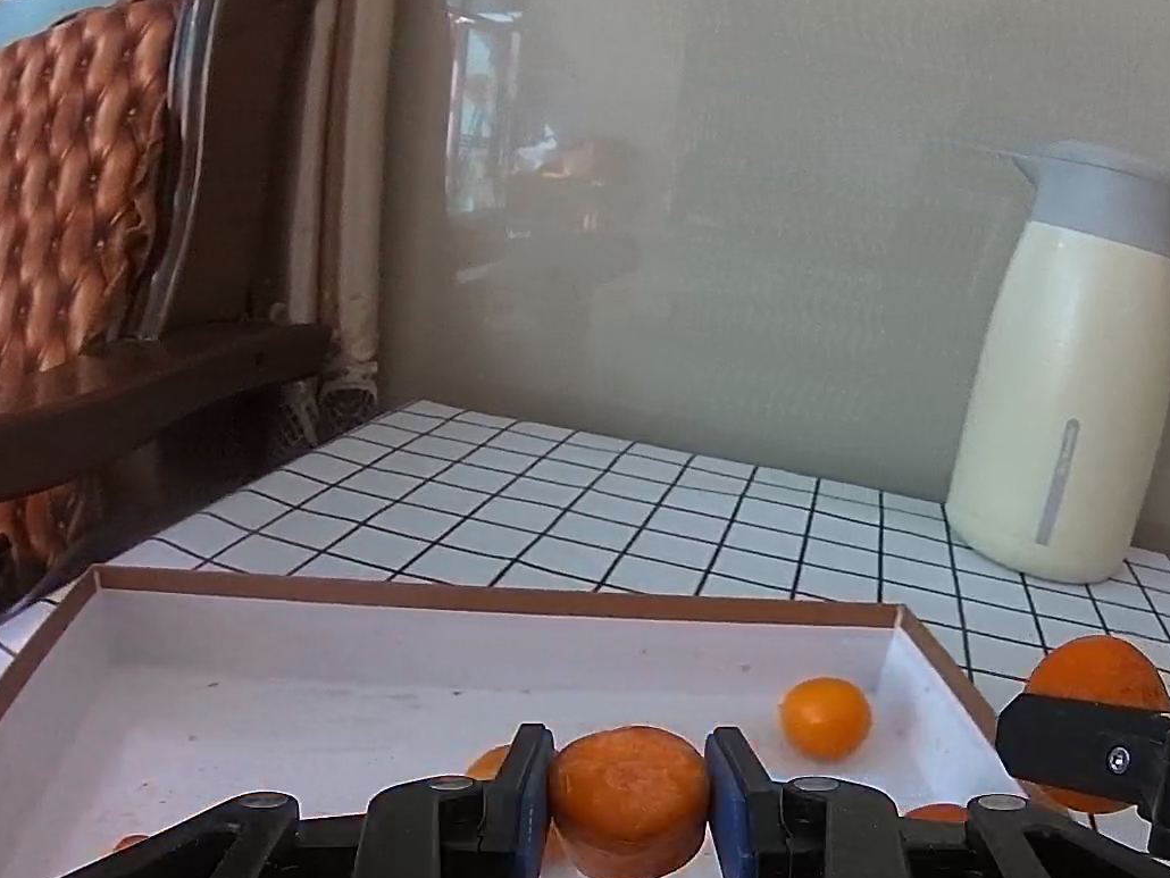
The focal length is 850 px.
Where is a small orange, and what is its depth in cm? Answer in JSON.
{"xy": [824, 713], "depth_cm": 30.3}
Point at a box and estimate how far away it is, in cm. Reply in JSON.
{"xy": [161, 699], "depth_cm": 28.9}
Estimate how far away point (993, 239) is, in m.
0.553
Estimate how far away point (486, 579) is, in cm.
42.1
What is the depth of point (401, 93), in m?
0.629
